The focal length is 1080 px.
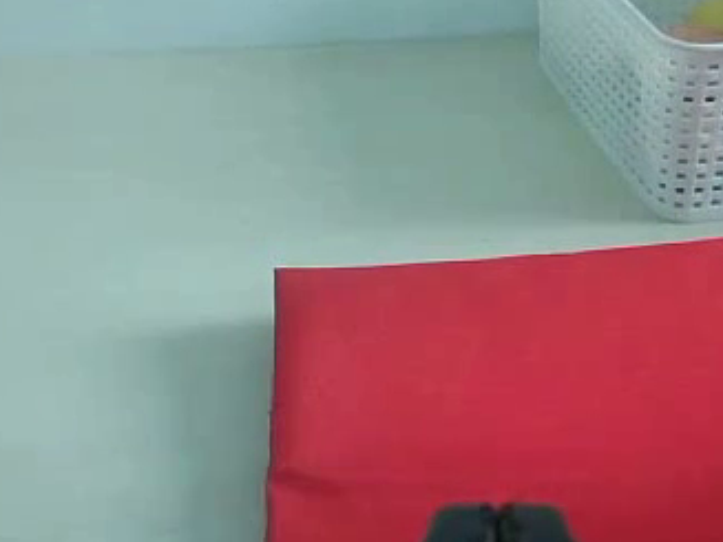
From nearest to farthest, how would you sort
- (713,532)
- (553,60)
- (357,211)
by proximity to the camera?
(713,532) → (357,211) → (553,60)

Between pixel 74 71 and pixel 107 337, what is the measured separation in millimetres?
261

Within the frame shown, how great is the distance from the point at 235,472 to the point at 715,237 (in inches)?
9.40

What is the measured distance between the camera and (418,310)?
0.405m

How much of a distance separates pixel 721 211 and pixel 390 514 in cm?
23.6

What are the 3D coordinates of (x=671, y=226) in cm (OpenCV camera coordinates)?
(14.1, -2.0, 48.3)

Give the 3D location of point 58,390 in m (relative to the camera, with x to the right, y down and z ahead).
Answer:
(-0.110, 0.044, 0.416)

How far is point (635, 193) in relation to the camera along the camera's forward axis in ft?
1.664

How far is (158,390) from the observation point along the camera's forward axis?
412 mm

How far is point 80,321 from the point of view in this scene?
451mm

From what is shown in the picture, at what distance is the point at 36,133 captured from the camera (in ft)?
1.940

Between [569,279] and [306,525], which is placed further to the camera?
[569,279]

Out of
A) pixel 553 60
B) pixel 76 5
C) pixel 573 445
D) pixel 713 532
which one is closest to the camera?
pixel 713 532

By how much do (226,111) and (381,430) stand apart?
28.8 centimetres

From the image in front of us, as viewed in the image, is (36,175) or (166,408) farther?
(36,175)

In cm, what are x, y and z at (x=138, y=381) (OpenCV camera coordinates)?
(-8.2, 4.1, 41.8)

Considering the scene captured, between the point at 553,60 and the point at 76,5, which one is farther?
the point at 76,5

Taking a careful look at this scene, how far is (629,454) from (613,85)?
21.9 centimetres

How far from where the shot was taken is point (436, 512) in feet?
1.101

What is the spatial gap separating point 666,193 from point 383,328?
0.163m

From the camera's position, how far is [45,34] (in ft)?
2.180

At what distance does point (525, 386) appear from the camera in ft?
1.240

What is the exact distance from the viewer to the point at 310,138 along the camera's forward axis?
57.1 cm
